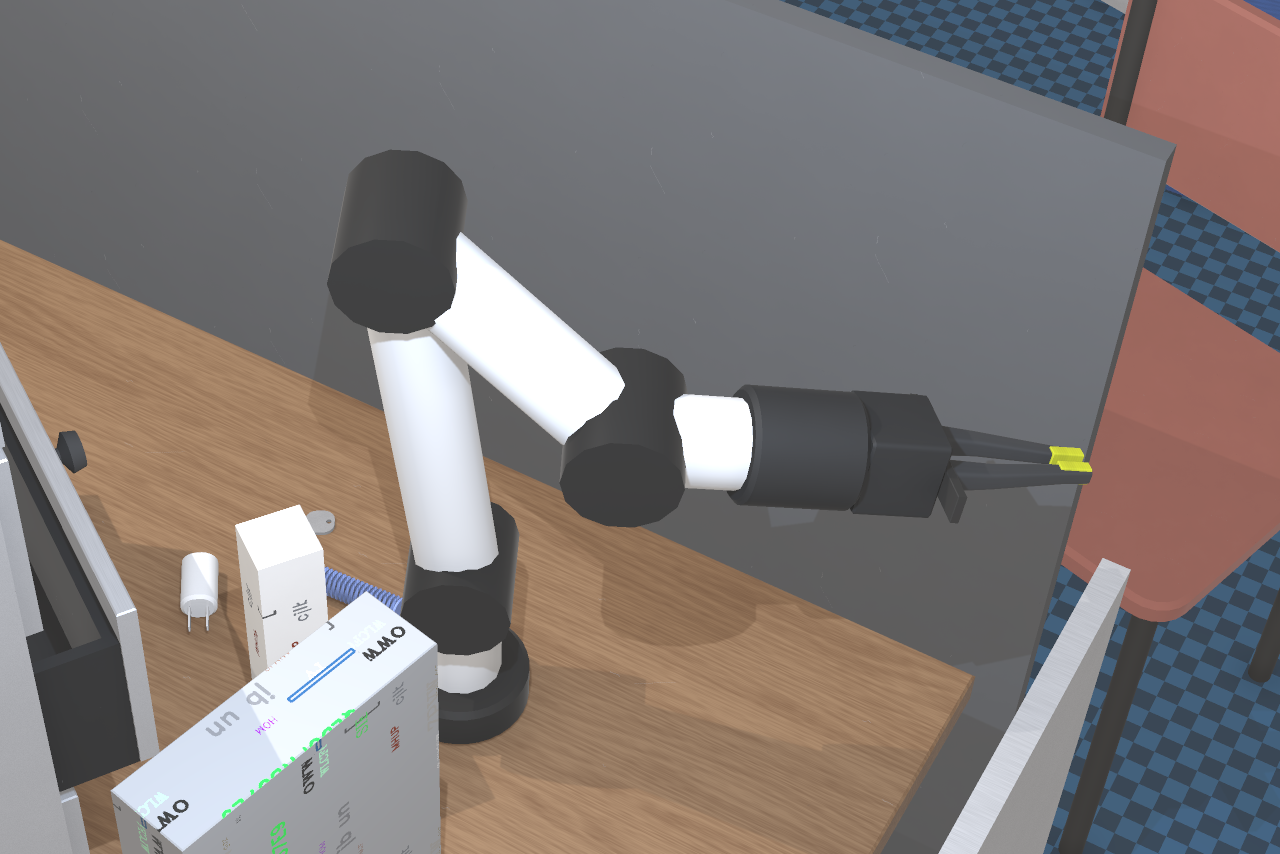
How far away does the charger near (199, 586) sit from the point where this was shot? Answer in a sentence.
That's 167 centimetres.
How much further from the camera does point (830, 370) appear to be than point (480, 335)? Answer in a sentence.
Point (830, 370) sits 42 centimetres further back.
What's the distance from my viewpoint to point (1234, 57)? Tell me briefly.
245 centimetres.
How far does point (504, 537) lie from the point of view of this shot? Tell me briefly.
Roughly 155 centimetres from the viewpoint.
